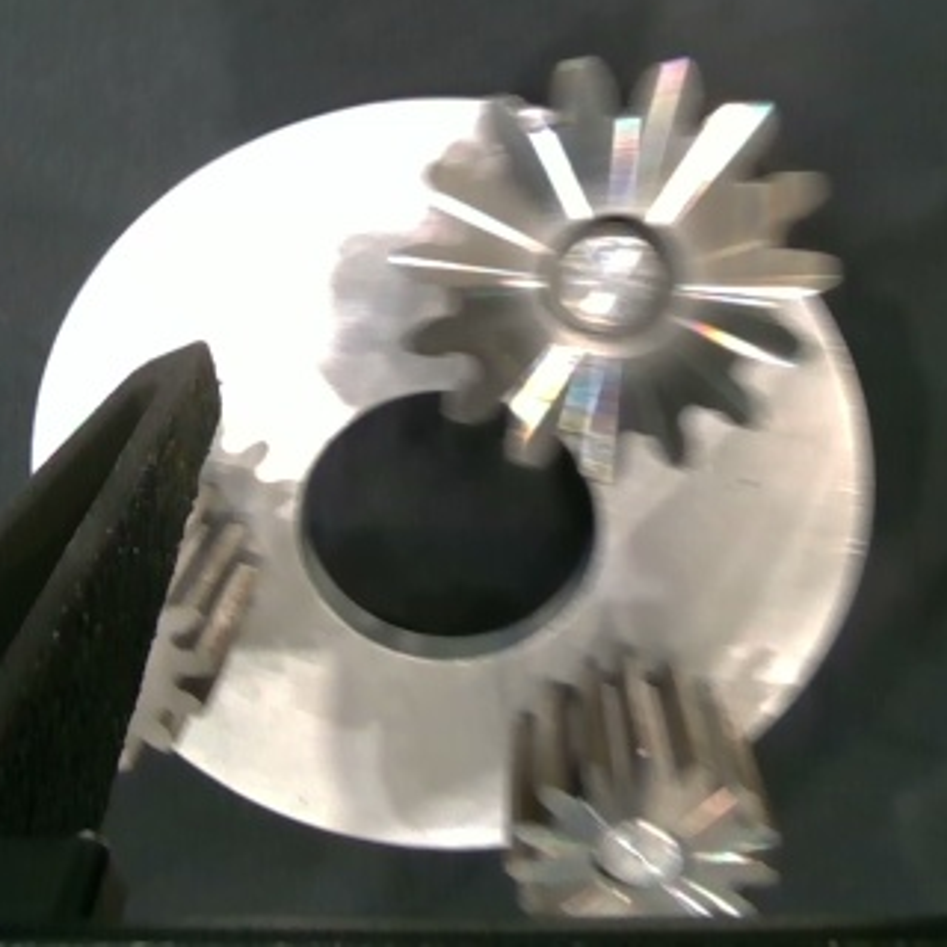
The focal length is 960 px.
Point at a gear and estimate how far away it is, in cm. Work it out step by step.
Pixel: (619, 270)
Edges: (452, 152), (758, 360)
Size in pixels = √((758 - 452)² + (360 - 152)²) = 370 px
Actual size ≈ 4.6 cm
Depth = focal length × actual size / size in pixels = 960 × 4.6 / 370 = 11.9 cm
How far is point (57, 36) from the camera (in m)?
0.140
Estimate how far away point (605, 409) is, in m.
0.118
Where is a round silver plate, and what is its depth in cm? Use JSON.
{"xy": [350, 729], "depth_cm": 17.3}
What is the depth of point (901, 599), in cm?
17.1
